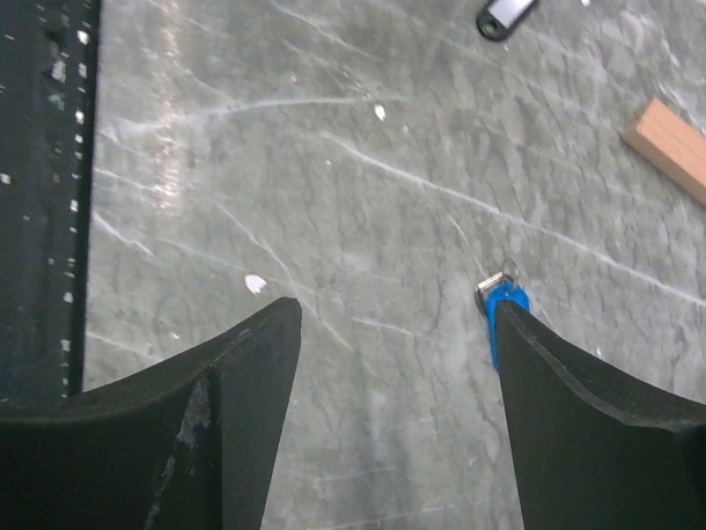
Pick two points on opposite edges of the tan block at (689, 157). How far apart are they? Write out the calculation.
Actual size ≈ 2.8 cm
Endpoints: (672, 179), (704, 139)
Size in pixels = √((704 − 672)² + (179 − 139)²) = 51 px
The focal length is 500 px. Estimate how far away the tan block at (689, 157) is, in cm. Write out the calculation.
Distance = focal length × actual size / size in pixels = 500 × 2.8 / 51 = 27.5 cm
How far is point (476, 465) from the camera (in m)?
0.25
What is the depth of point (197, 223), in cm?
23.6
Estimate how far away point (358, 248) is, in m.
0.25
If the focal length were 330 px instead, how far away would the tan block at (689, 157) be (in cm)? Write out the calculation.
Distance = focal length × actual size / size in pixels = 330 × 2.8 / 51 = 18.1 cm
